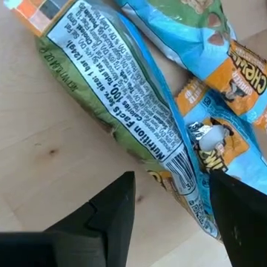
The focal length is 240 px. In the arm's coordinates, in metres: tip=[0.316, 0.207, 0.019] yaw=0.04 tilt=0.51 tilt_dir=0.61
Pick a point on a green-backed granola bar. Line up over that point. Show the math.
Green-backed granola bar: at (121, 92)
Where the gripper would land: (170, 178)
Gap right in the image ≈ -0.021 m
Gap up in the image ≈ 0.039 m
Image right, in the arm's axes = (cos(yaw), sin(yaw)) = (cos(0.04), sin(0.04)) = (0.999, 0.040)
Image up, in the arm's axes = (-sin(yaw), cos(yaw)) = (-0.040, 0.999)
Move = gap right × image right + gap up × image up = -0.021 × (0.999, 0.040) + 0.039 × (-0.040, 0.999) = (-0.023, 0.038) m
Goal = tip + move = (0.316, 0.207) + (-0.023, 0.038) = (0.293, 0.245) m
Distance to move = √((-0.023)² + 0.038²) = 0.044 m
Lined up to begin with (within 0.02 m)? 0.044 ≥ 0.02, so no
